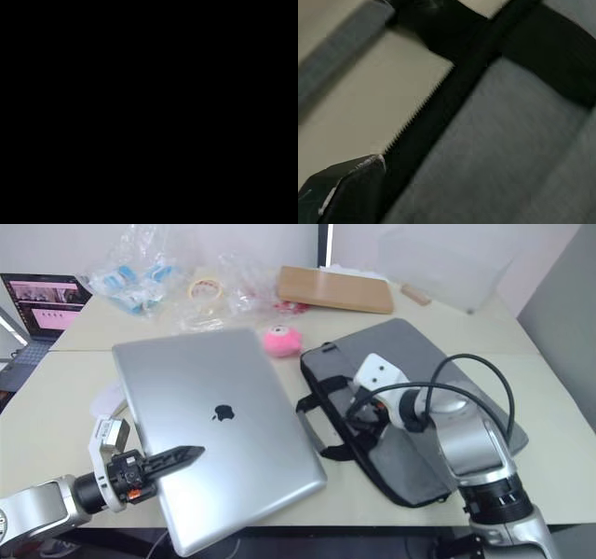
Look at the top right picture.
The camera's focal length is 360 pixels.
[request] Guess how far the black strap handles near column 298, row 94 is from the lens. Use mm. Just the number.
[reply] 147
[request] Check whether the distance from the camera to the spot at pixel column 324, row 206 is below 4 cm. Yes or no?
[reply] no
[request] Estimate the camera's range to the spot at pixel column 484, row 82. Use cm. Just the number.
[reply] 13.8
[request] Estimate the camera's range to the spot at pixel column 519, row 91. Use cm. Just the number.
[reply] 13.8
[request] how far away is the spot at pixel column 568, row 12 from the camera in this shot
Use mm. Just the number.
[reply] 164
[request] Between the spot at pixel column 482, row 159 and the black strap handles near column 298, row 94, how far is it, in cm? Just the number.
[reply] 7.8
